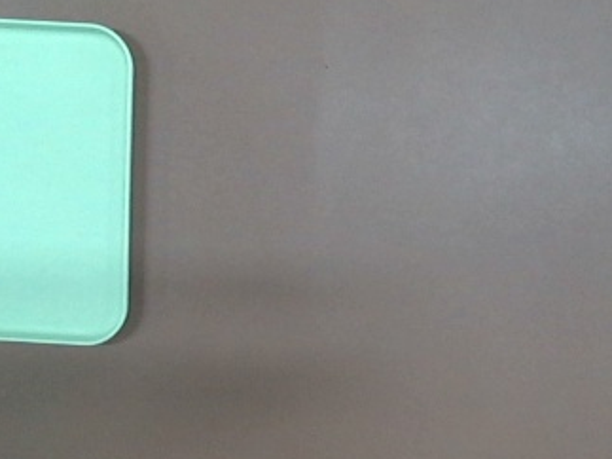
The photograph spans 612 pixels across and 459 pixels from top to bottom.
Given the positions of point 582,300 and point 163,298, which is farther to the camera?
point 163,298

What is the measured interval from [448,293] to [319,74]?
0.211 metres

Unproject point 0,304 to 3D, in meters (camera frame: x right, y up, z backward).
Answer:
(-0.258, -0.064, -0.654)

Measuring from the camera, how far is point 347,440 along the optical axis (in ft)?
2.061

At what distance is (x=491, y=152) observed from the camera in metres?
0.602

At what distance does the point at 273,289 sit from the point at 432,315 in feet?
0.449

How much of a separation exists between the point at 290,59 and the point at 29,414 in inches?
14.94

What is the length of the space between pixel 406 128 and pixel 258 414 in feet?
0.902

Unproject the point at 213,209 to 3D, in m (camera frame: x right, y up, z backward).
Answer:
(-0.076, 0.016, -0.632)

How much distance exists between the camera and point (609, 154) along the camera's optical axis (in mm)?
590

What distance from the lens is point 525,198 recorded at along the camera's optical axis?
600 millimetres

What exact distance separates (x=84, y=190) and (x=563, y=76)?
0.411 metres

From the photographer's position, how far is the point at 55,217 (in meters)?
0.644

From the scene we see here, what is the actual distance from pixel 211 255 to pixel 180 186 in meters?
0.062

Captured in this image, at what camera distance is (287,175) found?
0.623 meters

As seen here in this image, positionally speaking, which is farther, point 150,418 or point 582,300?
point 150,418

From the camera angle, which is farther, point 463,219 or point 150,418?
point 150,418

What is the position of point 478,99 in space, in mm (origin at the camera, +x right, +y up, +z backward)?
(143, 108, -601)

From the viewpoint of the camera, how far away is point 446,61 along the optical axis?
0.602m

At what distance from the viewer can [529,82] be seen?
0.595 metres

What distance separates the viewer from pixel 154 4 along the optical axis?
62.8cm
